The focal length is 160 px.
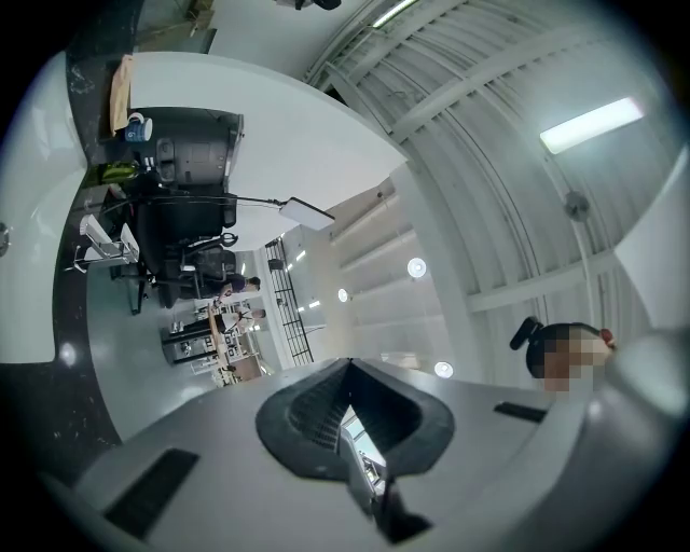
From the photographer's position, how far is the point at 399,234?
5.179 m

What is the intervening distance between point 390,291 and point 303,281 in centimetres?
359.7

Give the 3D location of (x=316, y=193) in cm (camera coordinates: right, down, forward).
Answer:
(-43.0, -118.1, 206.7)

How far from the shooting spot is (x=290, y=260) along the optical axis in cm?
702.4

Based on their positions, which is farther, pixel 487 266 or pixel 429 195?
pixel 429 195

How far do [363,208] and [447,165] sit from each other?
196.77 inches

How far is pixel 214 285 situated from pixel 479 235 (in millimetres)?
3331

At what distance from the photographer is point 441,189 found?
1370mm

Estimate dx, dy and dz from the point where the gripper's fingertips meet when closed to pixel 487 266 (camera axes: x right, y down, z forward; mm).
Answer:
(1230, -164, 1069)

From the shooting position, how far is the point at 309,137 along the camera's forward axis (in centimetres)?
102.2

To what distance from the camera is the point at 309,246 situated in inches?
267.10

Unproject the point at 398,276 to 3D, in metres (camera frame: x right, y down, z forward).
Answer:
(1.738, -0.093, 5.445)

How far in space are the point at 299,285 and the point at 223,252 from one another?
5.070 metres

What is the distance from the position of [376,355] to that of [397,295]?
2.639 meters

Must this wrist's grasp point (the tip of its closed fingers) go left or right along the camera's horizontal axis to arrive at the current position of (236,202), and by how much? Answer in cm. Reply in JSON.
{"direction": "left", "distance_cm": 120.4}

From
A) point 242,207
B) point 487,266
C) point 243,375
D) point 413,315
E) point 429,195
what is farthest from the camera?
point 243,375

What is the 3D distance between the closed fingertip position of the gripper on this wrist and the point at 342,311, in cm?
723.9

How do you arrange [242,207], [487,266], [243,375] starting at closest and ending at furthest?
[487,266]
[242,207]
[243,375]

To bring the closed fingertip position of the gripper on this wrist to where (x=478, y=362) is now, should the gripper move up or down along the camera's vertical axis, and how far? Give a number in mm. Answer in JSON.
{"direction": "down", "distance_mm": 687}

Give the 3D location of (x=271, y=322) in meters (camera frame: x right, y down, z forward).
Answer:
(-2.777, 1.588, 5.495)

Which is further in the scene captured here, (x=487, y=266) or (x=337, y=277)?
(x=337, y=277)

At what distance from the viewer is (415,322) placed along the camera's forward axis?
4910 millimetres

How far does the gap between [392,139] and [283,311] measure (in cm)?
630.9

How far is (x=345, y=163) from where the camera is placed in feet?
4.699

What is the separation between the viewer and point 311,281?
6.758 metres

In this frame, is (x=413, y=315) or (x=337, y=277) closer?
(x=413, y=315)

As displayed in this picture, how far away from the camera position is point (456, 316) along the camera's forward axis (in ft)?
4.062
